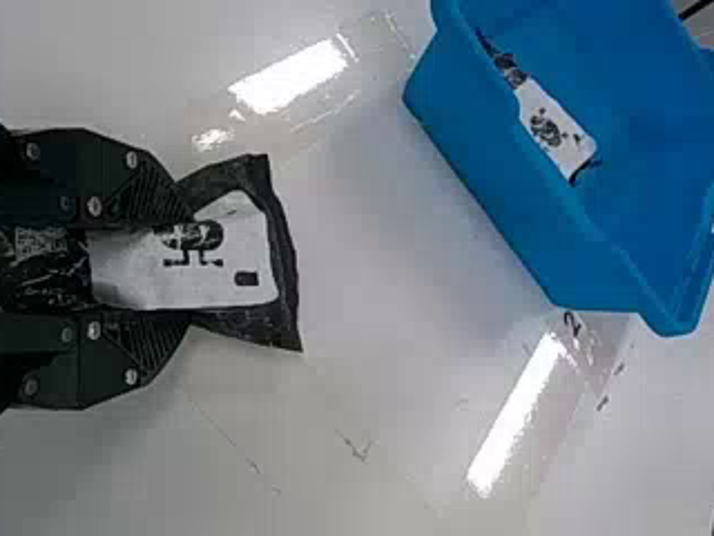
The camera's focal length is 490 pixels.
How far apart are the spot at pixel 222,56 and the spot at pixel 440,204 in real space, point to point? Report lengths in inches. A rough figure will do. 6 in
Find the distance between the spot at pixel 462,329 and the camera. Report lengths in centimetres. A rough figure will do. 28 cm
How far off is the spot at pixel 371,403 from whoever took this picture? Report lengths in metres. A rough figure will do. 0.24 m
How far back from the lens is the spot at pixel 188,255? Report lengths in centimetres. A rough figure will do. 18 cm
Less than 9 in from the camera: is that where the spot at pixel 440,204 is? No
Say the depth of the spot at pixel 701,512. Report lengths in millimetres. 359 mm
